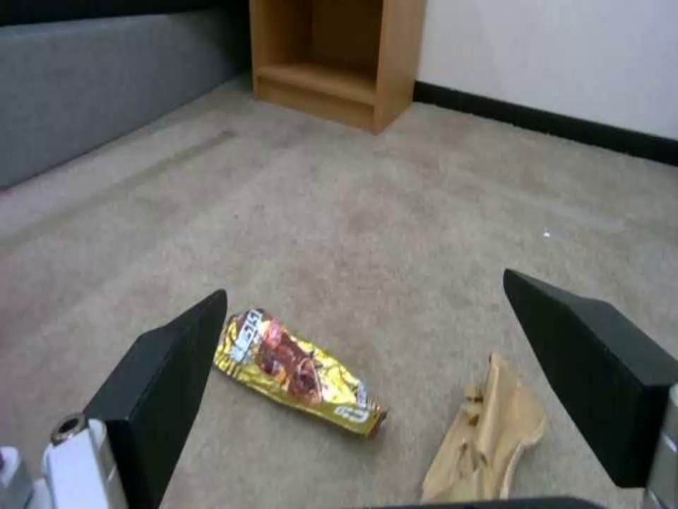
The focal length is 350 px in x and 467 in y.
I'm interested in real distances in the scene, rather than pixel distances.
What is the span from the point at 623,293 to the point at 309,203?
0.500m

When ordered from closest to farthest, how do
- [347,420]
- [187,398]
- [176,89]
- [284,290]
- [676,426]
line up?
[676,426] < [187,398] < [347,420] < [284,290] < [176,89]

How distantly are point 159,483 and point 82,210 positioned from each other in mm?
609

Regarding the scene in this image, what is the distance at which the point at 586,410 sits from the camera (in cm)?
9.1

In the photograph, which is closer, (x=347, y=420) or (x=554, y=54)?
(x=347, y=420)

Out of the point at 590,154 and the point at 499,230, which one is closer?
the point at 499,230

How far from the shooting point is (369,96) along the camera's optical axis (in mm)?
875

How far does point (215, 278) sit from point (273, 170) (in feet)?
0.936

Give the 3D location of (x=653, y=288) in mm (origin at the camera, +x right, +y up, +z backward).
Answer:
(480, -41, -524)

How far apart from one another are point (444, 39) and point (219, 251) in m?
0.855

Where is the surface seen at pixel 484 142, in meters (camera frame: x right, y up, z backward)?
(0.382, 0.215, -0.905)

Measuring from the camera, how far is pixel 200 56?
950 mm

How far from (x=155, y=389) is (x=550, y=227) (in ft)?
2.295

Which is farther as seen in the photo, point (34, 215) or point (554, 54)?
point (554, 54)

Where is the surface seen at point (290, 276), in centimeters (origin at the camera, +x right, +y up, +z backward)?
(-6.5, -2.5, -48.4)

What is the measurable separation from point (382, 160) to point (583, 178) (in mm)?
464

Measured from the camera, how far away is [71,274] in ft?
1.490

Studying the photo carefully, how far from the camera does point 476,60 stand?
3.315 feet

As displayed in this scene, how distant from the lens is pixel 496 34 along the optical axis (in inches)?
37.99

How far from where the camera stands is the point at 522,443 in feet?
0.991

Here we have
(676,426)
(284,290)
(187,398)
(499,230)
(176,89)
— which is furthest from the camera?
(176,89)

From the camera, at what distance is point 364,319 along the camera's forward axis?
1.430 feet

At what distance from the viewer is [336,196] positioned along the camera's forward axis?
2.131ft
